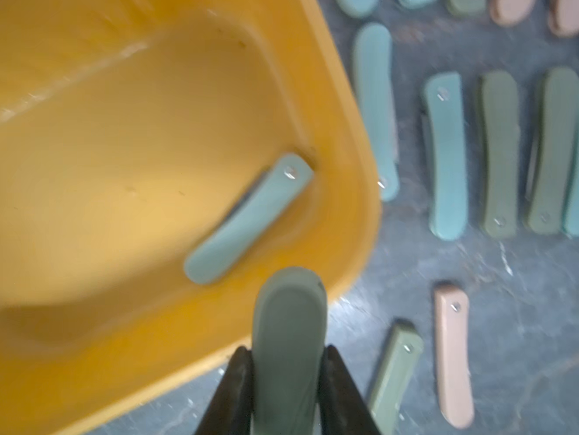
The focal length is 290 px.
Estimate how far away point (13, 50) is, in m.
0.144
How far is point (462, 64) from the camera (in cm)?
18.1
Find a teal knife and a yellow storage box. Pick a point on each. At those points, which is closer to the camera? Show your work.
Teal knife: pixel (248, 220), depth ≈ 18.3 cm
Yellow storage box: pixel (3, 41), depth ≈ 13.7 cm
Depths: 13.7 < 18.3
Closer: yellow storage box
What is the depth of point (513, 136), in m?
0.183
